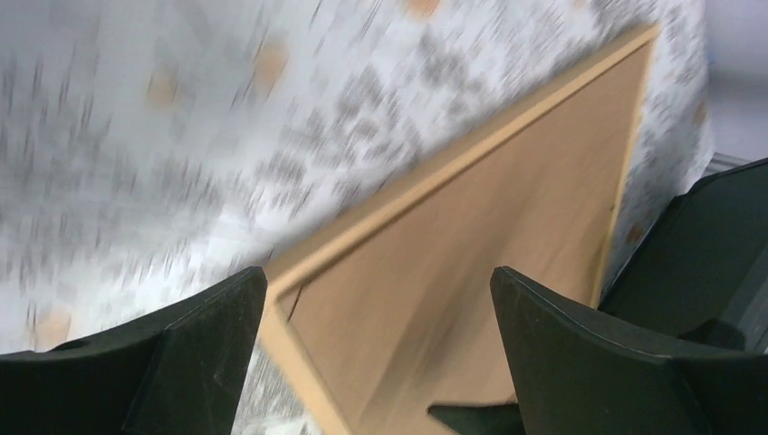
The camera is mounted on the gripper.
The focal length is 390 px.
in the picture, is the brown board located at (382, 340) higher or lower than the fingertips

lower

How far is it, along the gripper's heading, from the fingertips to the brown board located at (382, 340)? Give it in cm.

approx. 2.5 cm

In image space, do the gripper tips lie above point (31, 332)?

yes

